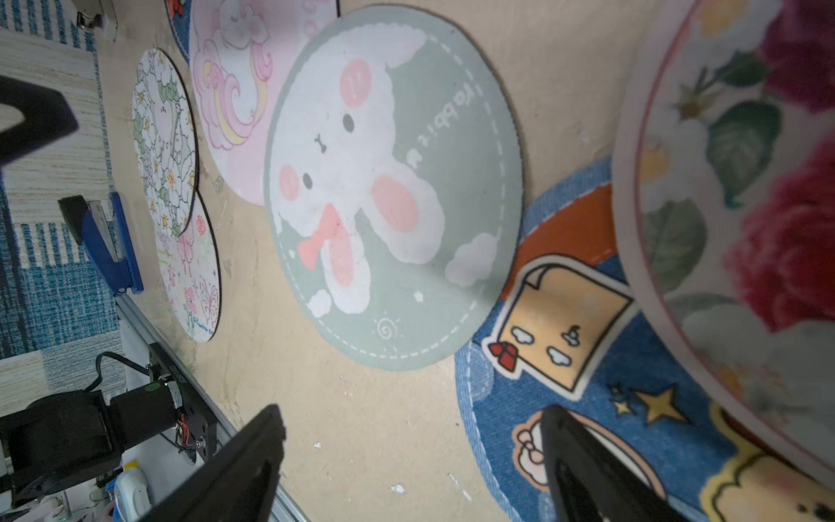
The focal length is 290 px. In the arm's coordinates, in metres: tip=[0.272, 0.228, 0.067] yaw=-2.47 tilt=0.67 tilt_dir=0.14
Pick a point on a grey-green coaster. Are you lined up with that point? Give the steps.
Grey-green coaster: at (392, 171)
Where the gripper would land if lowered straight down: (478, 360)
Error right in the image ≈ -0.048 m
Error up in the image ≈ 0.084 m
Image right, in the arm's axes = (cos(yaw), sin(yaw)) = (cos(-2.47), sin(-2.47)) = (-0.783, -0.622)
Image up, in the arm's axes = (-sin(yaw), cos(yaw)) = (0.622, -0.783)
Move = error right × image right + error up × image up = -0.048 × (-0.783, -0.622) + 0.084 × (0.622, -0.783) = (0.090, -0.036) m
Goal = tip + move = (0.272, 0.228) + (0.090, -0.036) = (0.362, 0.192) m
Length of the move = √(0.090² + (-0.036)²) = 0.097 m
Lined up (within 0.02 m)? 0.097 ≥ 0.02, so no
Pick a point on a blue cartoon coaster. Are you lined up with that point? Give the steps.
Blue cartoon coaster: at (566, 345)
Where the gripper would land if lowered straight down: (478, 360)
Error right in the image ≈ 0.036 m
Error up in the image ≈ 0.017 m
Image right, in the arm's axes = (cos(yaw), sin(yaw)) = (cos(-2.47), sin(-2.47)) = (-0.783, -0.622)
Image up, in the arm's axes = (-sin(yaw), cos(yaw)) = (0.622, -0.783)
Move = error right × image right + error up × image up = 0.036 × (-0.783, -0.622) + 0.017 × (0.622, -0.783) = (-0.018, -0.036) m
Goal = tip + move = (0.272, 0.228) + (-0.018, -0.036) = (0.254, 0.192) m
Length of the move = √((-0.018)² + (-0.036)²) = 0.040 m
Lined up (within 0.02 m)? 0.040 ≥ 0.02, so no
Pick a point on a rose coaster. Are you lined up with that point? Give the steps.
Rose coaster: at (723, 176)
Where the gripper would land if lowered straight down: (478, 360)
Error right in the image ≈ 0.073 m
Error up in the image ≈ 0.075 m
Image right, in the arm's axes = (cos(yaw), sin(yaw)) = (cos(-2.47), sin(-2.47)) = (-0.783, -0.622)
Image up, in the arm's axes = (-sin(yaw), cos(yaw)) = (0.622, -0.783)
Move = error right × image right + error up × image up = 0.073 × (-0.783, -0.622) + 0.075 × (0.622, -0.783) = (-0.011, -0.104) m
Goal = tip + move = (0.272, 0.228) + (-0.011, -0.104) = (0.261, 0.124) m
Length of the move = √((-0.011)² + (-0.104)²) = 0.105 m
Lined up (within 0.02 m)? 0.105 ≥ 0.02, so no
